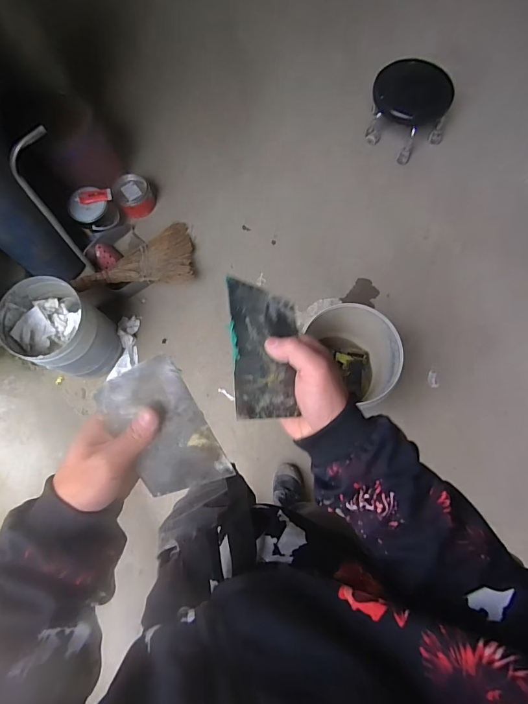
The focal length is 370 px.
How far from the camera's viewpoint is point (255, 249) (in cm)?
159.4

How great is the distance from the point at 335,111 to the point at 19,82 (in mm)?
1314

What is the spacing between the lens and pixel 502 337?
1582 mm

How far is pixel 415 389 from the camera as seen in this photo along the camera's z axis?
6.372 feet

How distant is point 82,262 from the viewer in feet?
4.74

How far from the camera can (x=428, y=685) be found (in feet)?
0.73

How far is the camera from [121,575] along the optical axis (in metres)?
1.24

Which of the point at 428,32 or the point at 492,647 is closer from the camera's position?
the point at 492,647

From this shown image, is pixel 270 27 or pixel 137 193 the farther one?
pixel 270 27

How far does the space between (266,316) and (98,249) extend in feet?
4.65

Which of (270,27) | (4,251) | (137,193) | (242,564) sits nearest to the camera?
(242,564)

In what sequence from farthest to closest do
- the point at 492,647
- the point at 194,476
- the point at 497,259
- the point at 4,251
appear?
the point at 497,259, the point at 4,251, the point at 194,476, the point at 492,647

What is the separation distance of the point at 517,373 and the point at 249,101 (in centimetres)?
172.5

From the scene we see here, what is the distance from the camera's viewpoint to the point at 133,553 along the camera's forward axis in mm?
1265

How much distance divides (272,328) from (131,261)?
1303 millimetres

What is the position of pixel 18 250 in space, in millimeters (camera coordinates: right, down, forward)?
(-850, -351, 1296)

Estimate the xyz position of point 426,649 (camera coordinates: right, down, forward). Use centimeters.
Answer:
(10.3, 18.8, 23.6)

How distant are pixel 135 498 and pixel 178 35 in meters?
2.20

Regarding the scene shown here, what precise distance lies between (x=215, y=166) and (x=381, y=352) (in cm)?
111.2

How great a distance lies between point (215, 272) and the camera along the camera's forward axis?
1.56 m

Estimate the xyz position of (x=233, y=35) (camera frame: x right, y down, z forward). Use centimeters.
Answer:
(-15.4, -161.4, 190.7)

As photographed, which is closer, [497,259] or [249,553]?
[249,553]

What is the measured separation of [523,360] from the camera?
1507mm
